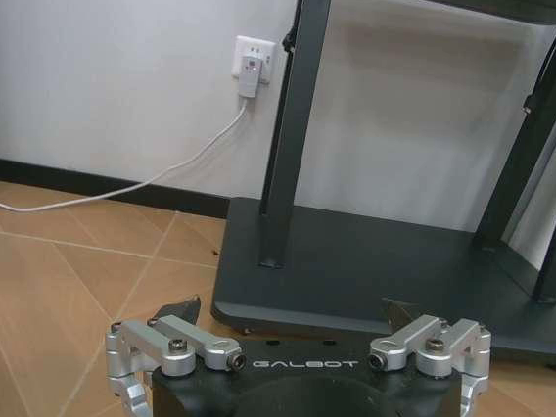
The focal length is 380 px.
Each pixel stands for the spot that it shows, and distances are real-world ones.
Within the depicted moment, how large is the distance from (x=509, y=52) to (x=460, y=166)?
266 mm

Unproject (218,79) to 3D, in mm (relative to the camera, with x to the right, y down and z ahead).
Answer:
(-134, -291, 871)

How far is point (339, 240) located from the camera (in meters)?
0.81

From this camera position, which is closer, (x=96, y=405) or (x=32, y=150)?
(x=96, y=405)

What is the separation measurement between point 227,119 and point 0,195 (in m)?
0.56

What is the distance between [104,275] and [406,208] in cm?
72.4

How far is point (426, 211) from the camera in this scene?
993 millimetres

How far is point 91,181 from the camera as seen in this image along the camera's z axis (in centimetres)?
95.3

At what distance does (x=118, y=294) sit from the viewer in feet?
2.15

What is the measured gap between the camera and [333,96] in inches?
34.76

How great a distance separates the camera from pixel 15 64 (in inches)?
33.69

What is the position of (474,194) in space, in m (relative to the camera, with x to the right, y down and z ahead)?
(0.498, -0.036, 0.976)

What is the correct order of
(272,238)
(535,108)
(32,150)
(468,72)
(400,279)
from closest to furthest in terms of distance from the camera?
(272,238) → (400,279) → (535,108) → (468,72) → (32,150)

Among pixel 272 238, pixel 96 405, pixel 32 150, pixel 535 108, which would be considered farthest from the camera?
pixel 32 150

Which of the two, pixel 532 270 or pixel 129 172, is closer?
pixel 532 270

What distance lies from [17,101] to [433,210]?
104.7 cm

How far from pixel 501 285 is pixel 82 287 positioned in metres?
0.79

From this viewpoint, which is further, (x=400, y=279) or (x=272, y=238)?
(x=400, y=279)

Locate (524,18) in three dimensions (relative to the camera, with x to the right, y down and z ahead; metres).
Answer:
(0.477, -0.369, 0.754)

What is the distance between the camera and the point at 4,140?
92.2 cm

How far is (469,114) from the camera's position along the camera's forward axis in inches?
35.40

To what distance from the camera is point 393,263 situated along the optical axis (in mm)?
754

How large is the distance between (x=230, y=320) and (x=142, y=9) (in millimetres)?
681
